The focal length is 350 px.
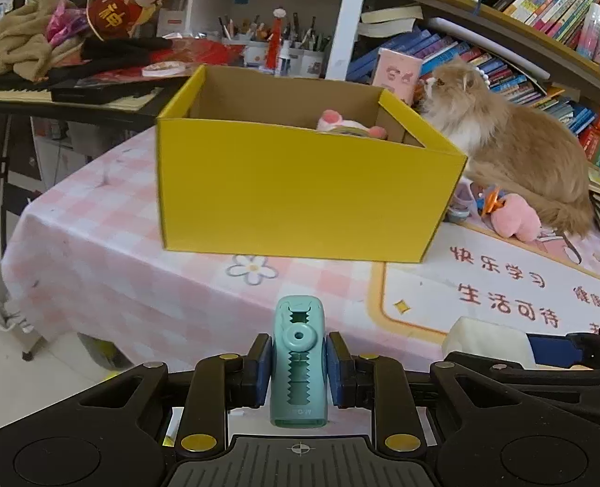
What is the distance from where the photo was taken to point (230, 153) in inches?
9.15

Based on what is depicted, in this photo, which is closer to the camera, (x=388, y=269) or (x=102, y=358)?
(x=388, y=269)

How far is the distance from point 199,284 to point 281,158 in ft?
0.377

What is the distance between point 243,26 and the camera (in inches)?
34.54

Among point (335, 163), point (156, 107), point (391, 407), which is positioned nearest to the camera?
point (391, 407)

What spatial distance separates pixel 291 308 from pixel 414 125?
0.873 feet

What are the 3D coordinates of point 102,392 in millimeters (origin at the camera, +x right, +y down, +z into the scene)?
(-51, 38, 73)

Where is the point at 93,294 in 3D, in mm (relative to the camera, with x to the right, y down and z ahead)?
(-216, 52, 316)

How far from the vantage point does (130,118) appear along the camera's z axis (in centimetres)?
52.6

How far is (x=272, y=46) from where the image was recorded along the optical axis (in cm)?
67.0

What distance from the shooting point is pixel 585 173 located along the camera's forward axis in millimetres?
479

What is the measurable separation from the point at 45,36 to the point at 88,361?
101.8cm

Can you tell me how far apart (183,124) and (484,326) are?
23.0 cm

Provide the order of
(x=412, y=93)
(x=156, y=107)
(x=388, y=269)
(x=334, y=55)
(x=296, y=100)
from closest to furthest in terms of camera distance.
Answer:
(x=388, y=269) → (x=296, y=100) → (x=156, y=107) → (x=412, y=93) → (x=334, y=55)

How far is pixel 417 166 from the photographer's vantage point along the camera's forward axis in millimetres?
254

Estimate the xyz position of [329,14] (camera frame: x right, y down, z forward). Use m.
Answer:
(0.082, -0.648, 0.828)

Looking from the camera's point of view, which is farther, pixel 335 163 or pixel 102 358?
pixel 102 358

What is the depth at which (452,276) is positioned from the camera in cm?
32.4

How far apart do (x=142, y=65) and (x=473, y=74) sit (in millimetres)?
654

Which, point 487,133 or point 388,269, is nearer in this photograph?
point 388,269

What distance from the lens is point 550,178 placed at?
1.569 feet

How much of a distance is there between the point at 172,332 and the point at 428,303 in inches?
9.27

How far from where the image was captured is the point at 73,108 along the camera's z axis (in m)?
0.530
